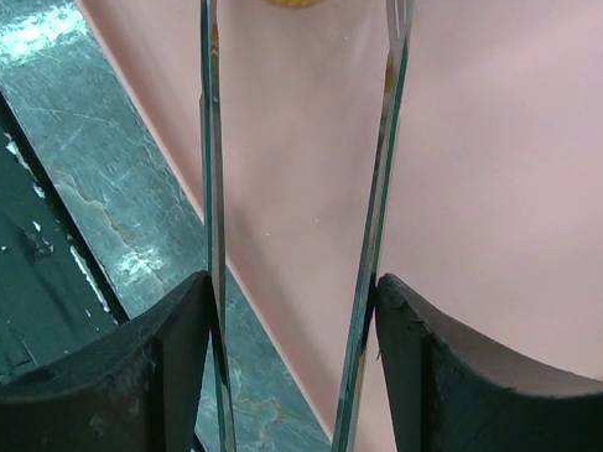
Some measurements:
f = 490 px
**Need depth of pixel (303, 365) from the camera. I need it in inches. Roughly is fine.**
9 inches

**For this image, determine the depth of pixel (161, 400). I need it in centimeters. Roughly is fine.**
9 centimeters

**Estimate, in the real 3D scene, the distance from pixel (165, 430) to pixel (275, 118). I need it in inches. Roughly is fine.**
5 inches

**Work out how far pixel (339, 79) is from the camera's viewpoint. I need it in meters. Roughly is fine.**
0.20 meters

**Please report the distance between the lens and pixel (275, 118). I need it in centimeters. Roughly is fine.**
20 centimeters

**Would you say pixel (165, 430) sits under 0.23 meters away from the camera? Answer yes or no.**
yes

